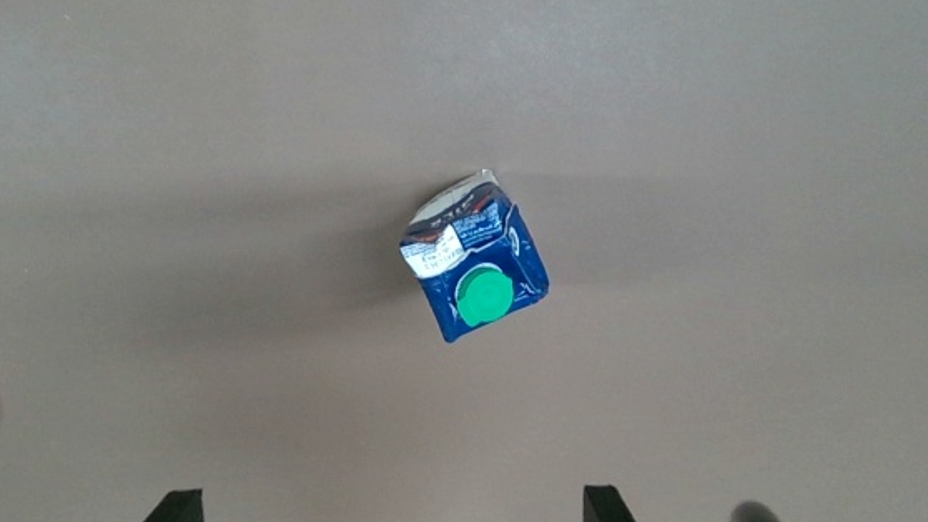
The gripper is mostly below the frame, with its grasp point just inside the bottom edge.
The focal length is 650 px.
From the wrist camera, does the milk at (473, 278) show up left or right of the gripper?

Should be right.

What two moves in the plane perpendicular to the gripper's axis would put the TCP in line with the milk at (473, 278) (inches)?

Move 1.3 inches right and 1.1 inches up.

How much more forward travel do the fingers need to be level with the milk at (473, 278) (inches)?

Around 8.0 inches to go.

